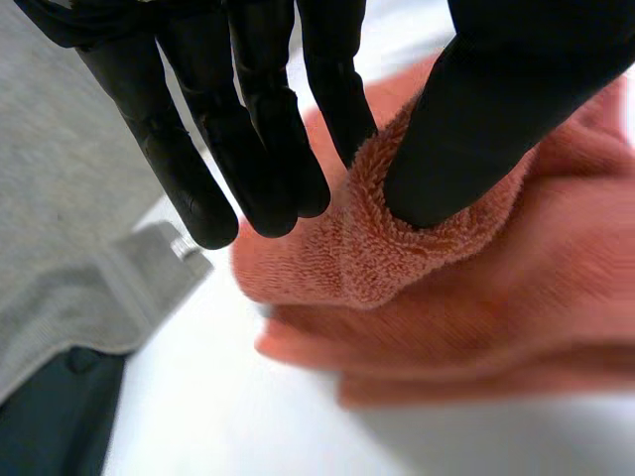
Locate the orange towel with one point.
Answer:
(446, 288)

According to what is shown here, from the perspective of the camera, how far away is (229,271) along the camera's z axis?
0.384 meters

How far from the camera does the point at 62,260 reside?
66.6 cm

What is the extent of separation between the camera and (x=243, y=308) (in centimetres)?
34.2

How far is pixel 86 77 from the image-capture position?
24.97 inches
